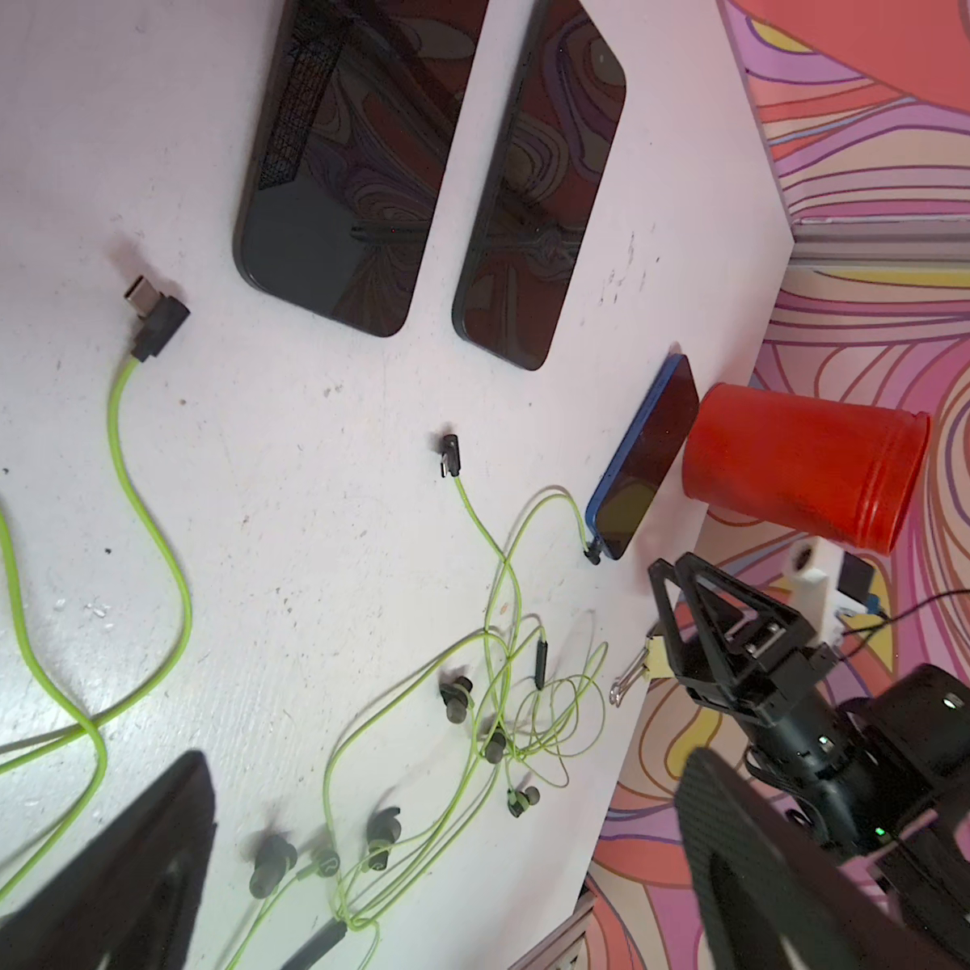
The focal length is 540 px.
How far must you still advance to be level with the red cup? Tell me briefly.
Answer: 31 cm.
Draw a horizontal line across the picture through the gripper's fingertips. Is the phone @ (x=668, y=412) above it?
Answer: Yes.
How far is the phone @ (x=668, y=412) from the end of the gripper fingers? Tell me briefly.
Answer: 38 cm away.
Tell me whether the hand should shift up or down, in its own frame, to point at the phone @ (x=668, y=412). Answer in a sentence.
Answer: You'd move down.
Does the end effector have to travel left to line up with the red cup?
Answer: no
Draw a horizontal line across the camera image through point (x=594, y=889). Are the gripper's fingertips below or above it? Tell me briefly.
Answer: In the camera image, the gripper's fingertips are above point (x=594, y=889).
